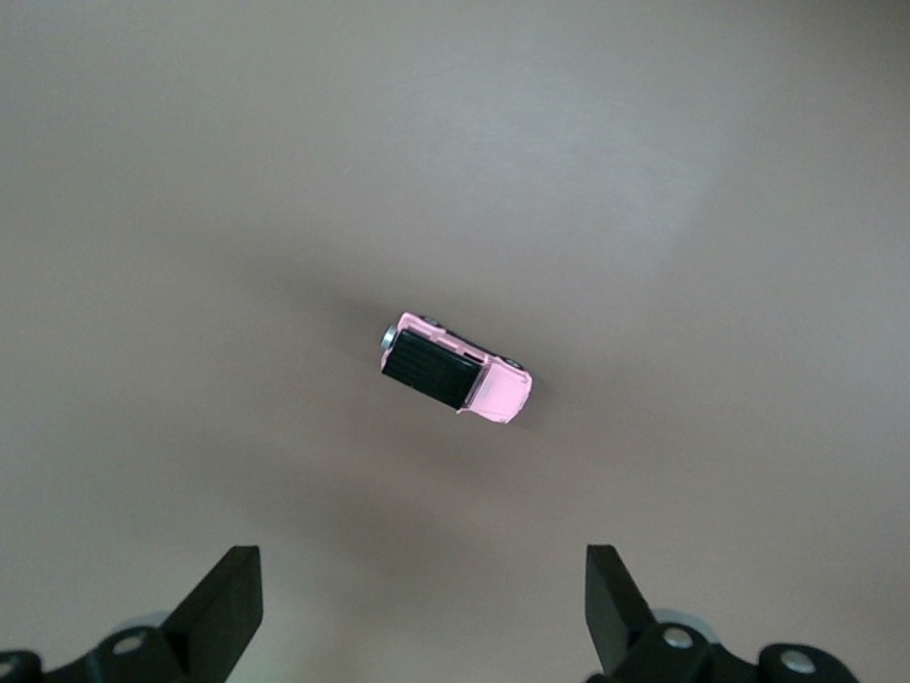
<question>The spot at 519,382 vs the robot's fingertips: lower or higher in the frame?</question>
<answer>Higher.</answer>
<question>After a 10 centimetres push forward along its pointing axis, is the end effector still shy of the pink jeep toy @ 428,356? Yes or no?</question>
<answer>Yes.</answer>
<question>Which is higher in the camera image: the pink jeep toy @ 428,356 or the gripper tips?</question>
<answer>The pink jeep toy @ 428,356.</answer>
